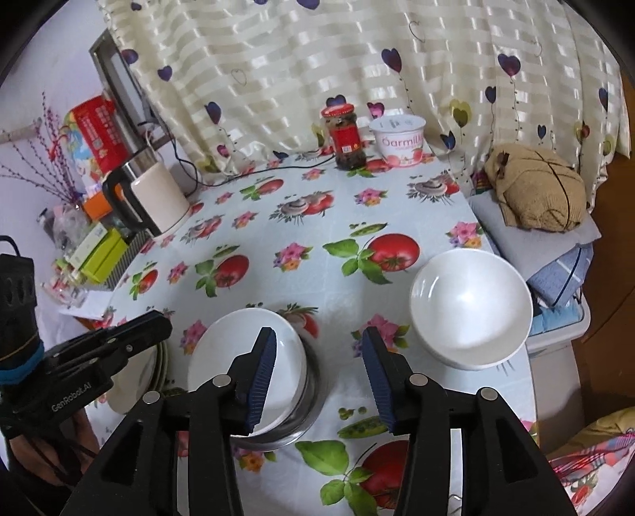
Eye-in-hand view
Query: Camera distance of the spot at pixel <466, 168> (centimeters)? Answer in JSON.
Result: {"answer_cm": 52.7}
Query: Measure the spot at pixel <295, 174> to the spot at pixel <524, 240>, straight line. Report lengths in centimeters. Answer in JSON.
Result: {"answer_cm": 55.9}
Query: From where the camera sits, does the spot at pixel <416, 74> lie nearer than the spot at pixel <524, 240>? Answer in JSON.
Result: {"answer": true}
